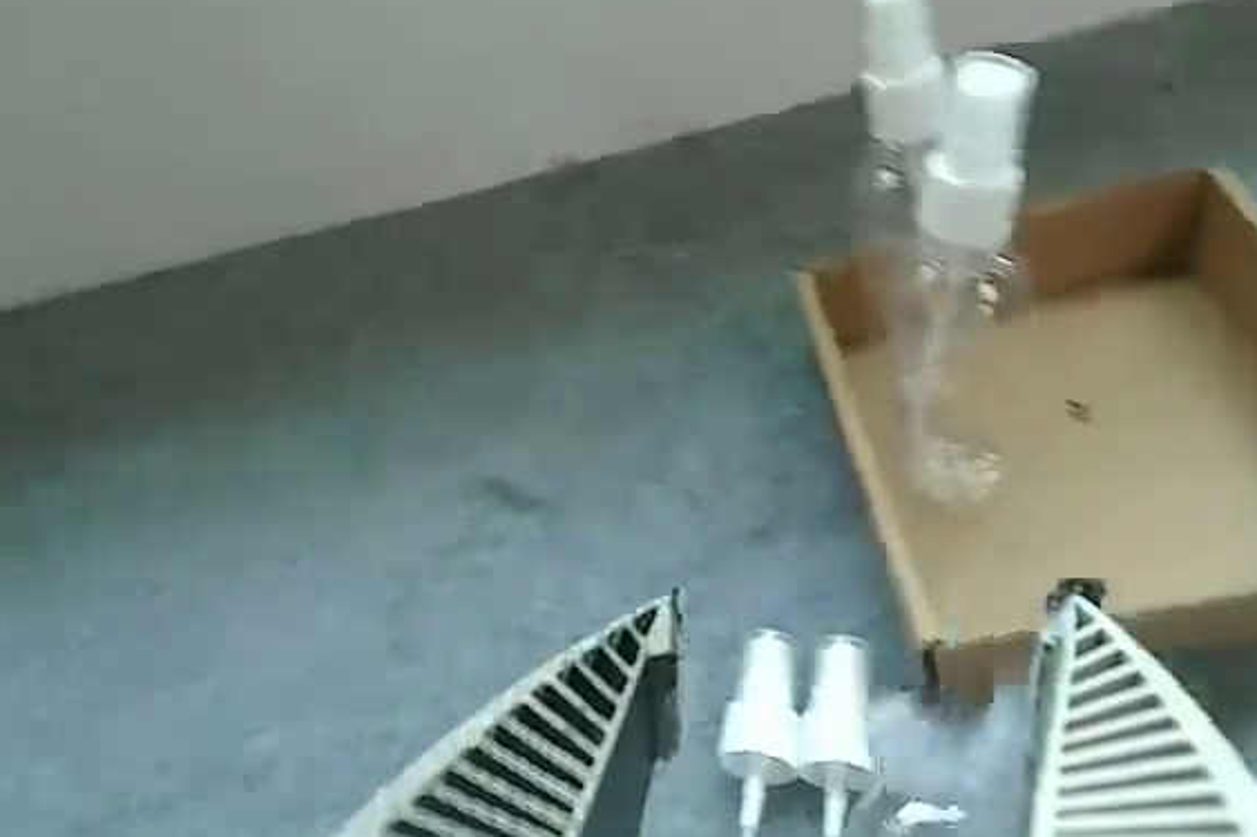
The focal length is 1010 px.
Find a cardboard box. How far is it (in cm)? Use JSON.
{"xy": [1211, 447], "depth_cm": 33.2}
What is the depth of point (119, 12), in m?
0.398
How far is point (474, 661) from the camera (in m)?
0.337
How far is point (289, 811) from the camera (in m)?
0.319
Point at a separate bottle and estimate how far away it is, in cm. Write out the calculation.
Pixel: (967, 282)
Edge pixels: (914, 271), (1027, 282)
Apparent size = √((1027 − 914)² + (282 − 271)²) = 114 px
Physical size ≈ 3.1 cm
Distance from the camera = focal length × physical size ÷ apparent size = 1010 × 3.1 ÷ 114 = 27.5 cm
